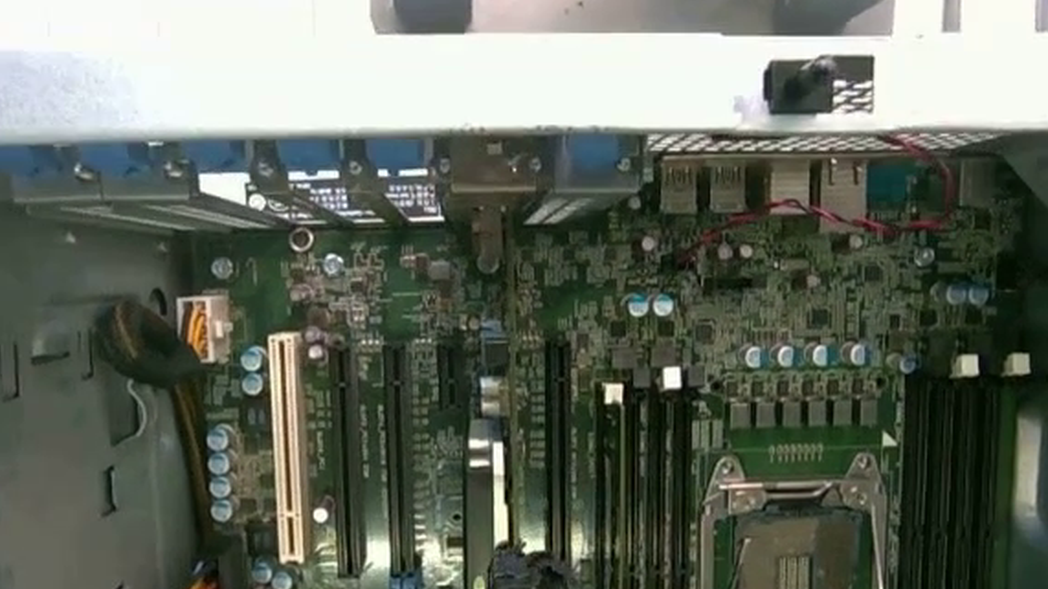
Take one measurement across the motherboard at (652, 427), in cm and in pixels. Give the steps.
Actual size ≈ 31.9 cm
Opposite edges: (208, 424), (1010, 431)
Size in the image = √((1010 − 208)² + (431 − 424)²) = 802 px
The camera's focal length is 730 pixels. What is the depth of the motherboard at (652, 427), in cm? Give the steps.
Distance = focal length × actual size / size in the image = 730 × 31.9 / 802 = 29.0 cm
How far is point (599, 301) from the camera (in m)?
0.278
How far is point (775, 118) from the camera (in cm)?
12.7
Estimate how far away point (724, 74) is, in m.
0.125
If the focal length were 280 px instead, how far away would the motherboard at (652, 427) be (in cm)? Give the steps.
Distance = focal length × actual size / size in the image = 280 × 31.9 / 802 = 11.1 cm
